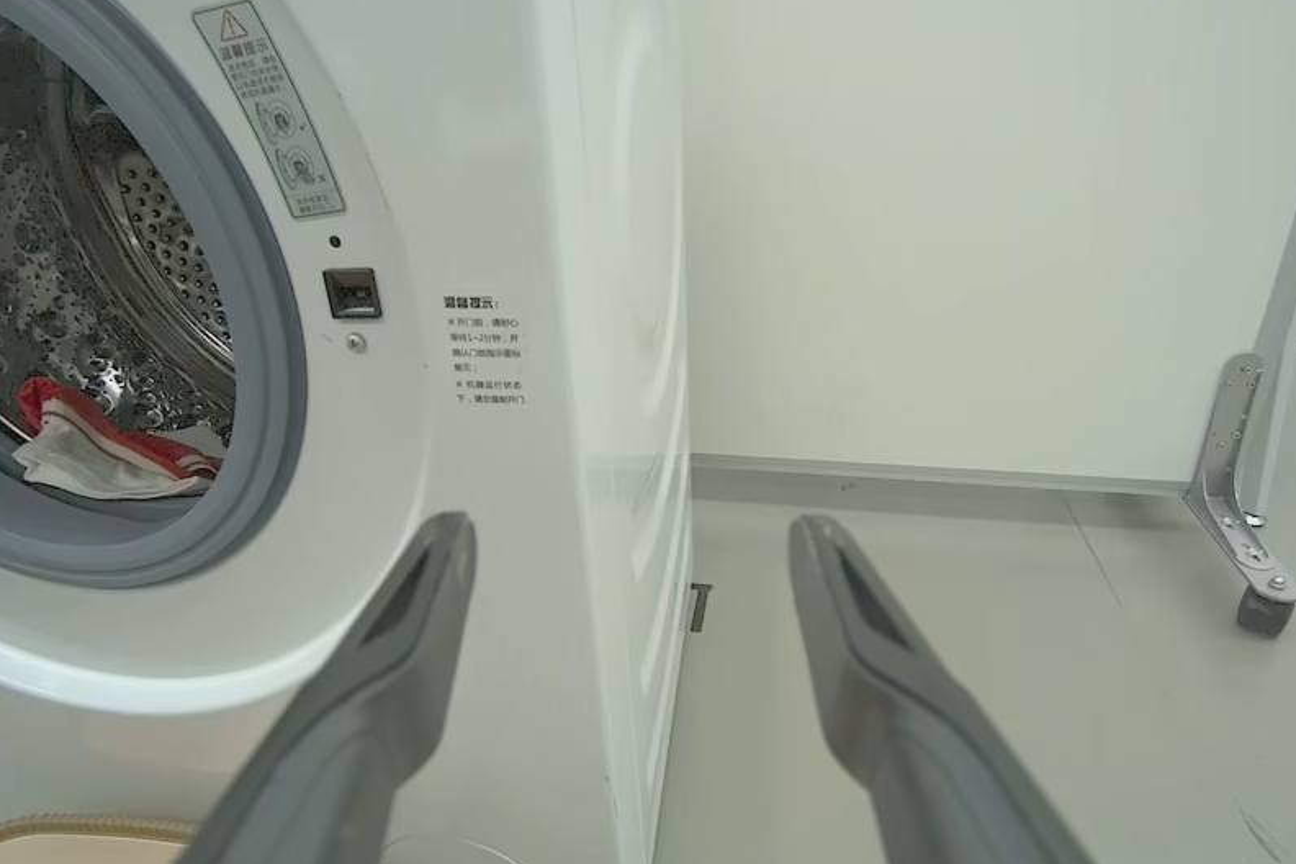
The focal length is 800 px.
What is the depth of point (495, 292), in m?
0.303
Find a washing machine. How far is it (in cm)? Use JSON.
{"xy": [197, 148], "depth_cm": 30.8}
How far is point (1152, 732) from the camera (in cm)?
68.7
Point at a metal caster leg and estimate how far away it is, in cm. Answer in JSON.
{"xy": [1273, 593], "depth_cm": 75.2}
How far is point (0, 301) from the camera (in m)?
0.557
